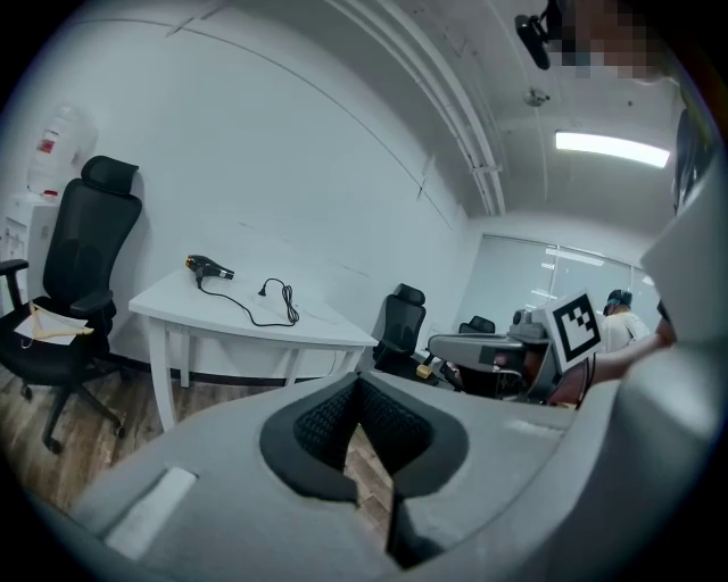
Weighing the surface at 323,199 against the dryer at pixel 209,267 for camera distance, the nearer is the dryer at pixel 209,267.
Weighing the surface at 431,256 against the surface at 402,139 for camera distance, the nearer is the surface at 402,139.
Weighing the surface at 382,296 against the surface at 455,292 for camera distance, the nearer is the surface at 382,296.
